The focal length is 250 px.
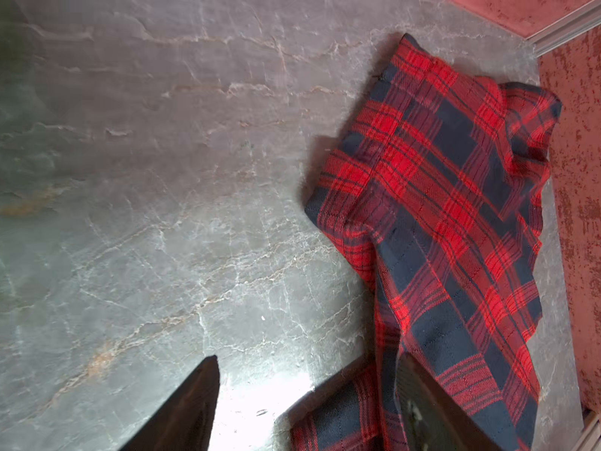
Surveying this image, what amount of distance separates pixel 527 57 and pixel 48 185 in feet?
2.347

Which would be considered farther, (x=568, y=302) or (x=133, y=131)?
(x=568, y=302)

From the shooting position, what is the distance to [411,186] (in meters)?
0.258

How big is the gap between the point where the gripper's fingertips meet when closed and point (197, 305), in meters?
0.127

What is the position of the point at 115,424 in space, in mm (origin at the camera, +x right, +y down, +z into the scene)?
(-119, 120, 169)

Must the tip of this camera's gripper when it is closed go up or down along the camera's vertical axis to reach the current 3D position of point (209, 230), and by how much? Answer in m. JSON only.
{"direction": "up", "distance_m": 0.047}

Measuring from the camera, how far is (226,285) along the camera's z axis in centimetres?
20.4

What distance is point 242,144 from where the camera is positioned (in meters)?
0.217

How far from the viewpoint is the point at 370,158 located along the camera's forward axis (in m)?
0.243

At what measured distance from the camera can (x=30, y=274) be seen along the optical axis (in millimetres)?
156

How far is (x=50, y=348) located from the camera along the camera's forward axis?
158 mm

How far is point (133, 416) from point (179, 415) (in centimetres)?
14.9

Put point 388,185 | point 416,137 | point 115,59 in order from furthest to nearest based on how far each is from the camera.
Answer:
point 416,137 > point 388,185 > point 115,59

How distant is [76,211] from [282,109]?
17.1cm

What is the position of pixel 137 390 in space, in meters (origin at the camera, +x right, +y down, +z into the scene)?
(-0.109, 0.104, 0.175)

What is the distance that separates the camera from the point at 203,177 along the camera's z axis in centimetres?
20.2

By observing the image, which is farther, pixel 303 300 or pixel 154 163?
pixel 303 300

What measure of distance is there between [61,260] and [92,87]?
0.108m

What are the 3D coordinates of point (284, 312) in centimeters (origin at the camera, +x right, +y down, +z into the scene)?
(-1.3, 7.1, 22.4)

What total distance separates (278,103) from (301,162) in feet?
0.177

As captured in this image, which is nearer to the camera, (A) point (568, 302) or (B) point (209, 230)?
(B) point (209, 230)

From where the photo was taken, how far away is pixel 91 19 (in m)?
0.176

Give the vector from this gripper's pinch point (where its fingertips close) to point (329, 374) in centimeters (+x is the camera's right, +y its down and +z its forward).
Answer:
(2.6, 8.1, 14.5)

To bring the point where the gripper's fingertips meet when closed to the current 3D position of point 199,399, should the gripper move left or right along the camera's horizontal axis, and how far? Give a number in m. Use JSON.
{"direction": "left", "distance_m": 0.033}

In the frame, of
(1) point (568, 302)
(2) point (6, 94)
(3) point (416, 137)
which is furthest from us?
(1) point (568, 302)

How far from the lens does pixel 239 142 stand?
216mm

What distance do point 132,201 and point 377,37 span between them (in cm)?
30.5
